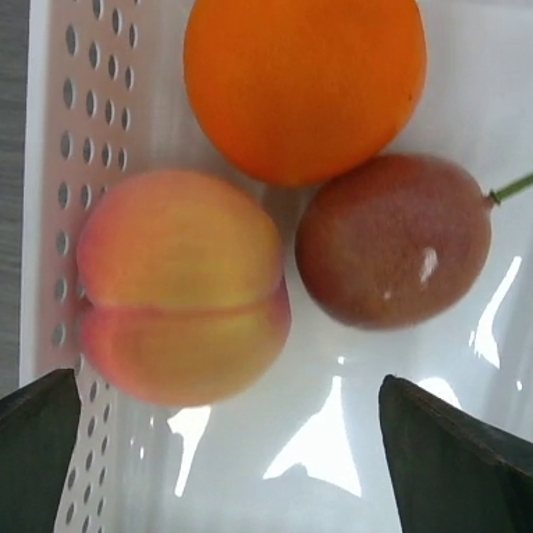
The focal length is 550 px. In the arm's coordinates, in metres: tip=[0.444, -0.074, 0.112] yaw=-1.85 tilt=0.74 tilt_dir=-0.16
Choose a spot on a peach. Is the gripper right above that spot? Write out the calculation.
Peach: at (187, 319)
Spot straight below the gripper: (235, 366)
Gap right in the picture ≈ -0.015 m
Gap up in the picture ≈ 0.015 m
Picture right, in the arm's axes = (cos(yaw), sin(yaw)) = (cos(-1.85), sin(-1.85)) = (-0.276, -0.961)
Picture up, in the arm's axes = (-sin(yaw), cos(yaw)) = (0.961, -0.276)
Move = gap right * picture right + gap up * picture up = -0.015 * (-0.276, -0.961) + 0.015 * (0.961, -0.276) = (0.019, 0.010) m
New position = tip + move = (0.444, -0.074) + (0.019, 0.010) = (0.463, -0.064) m
Distance to move = sqrt(0.019^2 + 0.010^2) = 0.021 m
Lined up (within 0.02 m)? 0.021 >= 0.02, so no
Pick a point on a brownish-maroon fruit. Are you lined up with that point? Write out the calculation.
Brownish-maroon fruit: at (394, 235)
Spot straight below the gripper: (235, 366)
Gap right in the picture ≈ 0.049 m
Gap up in the picture ≈ 0.041 m
Picture right, in the arm's axes = (cos(yaw), sin(yaw)) = (cos(-1.85), sin(-1.85)) = (-0.276, -0.961)
Picture up, in the arm's axes = (-sin(yaw), cos(yaw)) = (0.961, -0.276)
Move = gap right * picture right + gap up * picture up = 0.049 * (-0.276, -0.961) + 0.041 * (0.961, -0.276) = (0.026, -0.058) m
New position = tip + move = (0.444, -0.074) + (0.026, -0.058) = (0.470, -0.132) m
Distance to move = sqrt(0.026^2 + (-0.058)^2) = 0.064 m
Lined up (within 0.02 m)? 0.064 >= 0.02, so no
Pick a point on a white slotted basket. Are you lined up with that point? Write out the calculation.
White slotted basket: at (230, 525)
Spot straight below the gripper: (235, 366)
Gap right in the picture ≈ -0.009 m
Gap up in the picture ≈ -0.094 m
Picture right, in the arm's axes = (cos(yaw), sin(yaw)) = (cos(-1.85), sin(-1.85)) = (-0.276, -0.961)
Picture up, in the arm's axes = (-sin(yaw), cos(yaw)) = (0.961, -0.276)
Move = gap right * picture right + gap up * picture up = -0.009 * (-0.276, -0.961) + (-0.094) * (0.961, -0.276) = (-0.088, 0.035) m
New position = tip + move = (0.444, -0.074) + (-0.088, 0.035) = (0.356, -0.039) m
Distance to move = sqrt((-0.088)^2 + 0.035^2) = 0.095 m
Lined up (within 0.02 m)? 0.095 >= 0.02, so no
